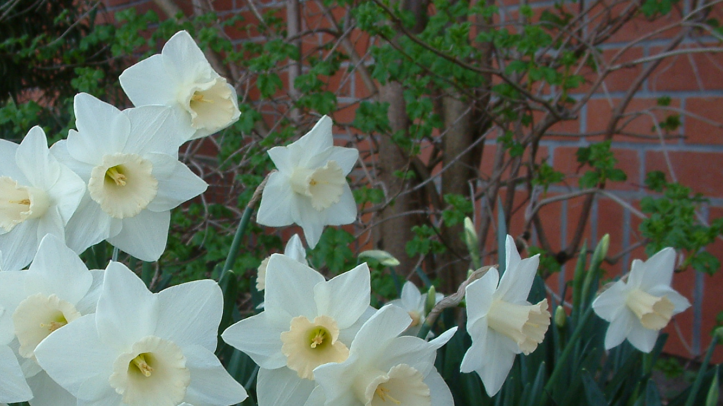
Of pixel (306, 315) and the flower stem at (240, 232), which one is farther from the camera?

Probably the flower stem at (240, 232).

Of pixel (307, 293) and pixel (284, 201), which one is farther from the camera?

Probably pixel (284, 201).

what's the real distance the flower stem at (240, 232) to pixel (284, 201)

It comes to 3.3 cm.

